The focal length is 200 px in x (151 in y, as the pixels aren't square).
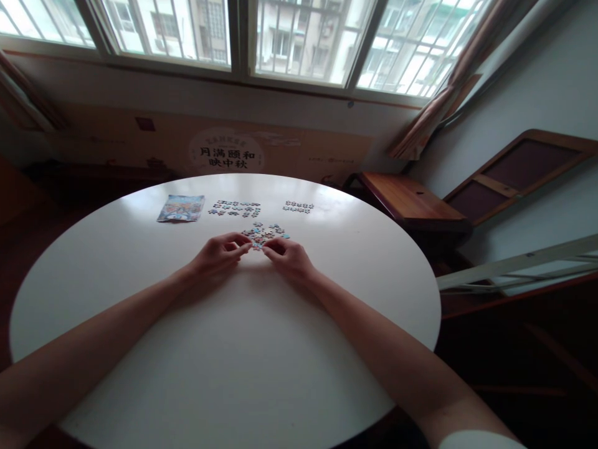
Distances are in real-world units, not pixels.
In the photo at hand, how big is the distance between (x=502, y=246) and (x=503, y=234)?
85 mm

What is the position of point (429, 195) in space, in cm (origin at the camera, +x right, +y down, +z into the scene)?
(85.7, -25.2, 137.2)

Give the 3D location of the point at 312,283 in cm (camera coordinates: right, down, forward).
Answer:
(2.2, 12.7, 32.4)

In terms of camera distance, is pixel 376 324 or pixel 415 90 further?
pixel 415 90

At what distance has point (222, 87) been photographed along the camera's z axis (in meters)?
1.166

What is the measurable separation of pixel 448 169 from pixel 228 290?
165.0cm

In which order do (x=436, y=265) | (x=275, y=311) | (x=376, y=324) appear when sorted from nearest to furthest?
(x=376, y=324), (x=275, y=311), (x=436, y=265)

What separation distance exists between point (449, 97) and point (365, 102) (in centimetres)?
48.8

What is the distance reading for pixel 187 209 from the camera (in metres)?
0.496

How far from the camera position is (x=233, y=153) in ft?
4.703

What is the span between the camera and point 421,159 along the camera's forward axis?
5.105ft

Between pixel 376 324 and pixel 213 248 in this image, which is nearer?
pixel 376 324

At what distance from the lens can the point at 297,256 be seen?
34.6cm

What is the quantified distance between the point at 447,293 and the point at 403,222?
70.6 cm

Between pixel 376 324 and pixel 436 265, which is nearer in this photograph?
pixel 376 324

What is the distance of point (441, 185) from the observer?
1.406 meters

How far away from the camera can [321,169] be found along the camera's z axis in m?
1.646

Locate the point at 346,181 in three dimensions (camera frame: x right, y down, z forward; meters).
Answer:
(0.406, -0.488, 1.736)

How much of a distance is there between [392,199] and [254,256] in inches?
43.15

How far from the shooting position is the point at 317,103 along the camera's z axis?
127.9 centimetres

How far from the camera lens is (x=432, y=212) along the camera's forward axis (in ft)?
3.885

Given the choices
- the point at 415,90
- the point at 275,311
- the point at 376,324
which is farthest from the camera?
the point at 415,90

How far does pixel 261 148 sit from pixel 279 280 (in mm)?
1384
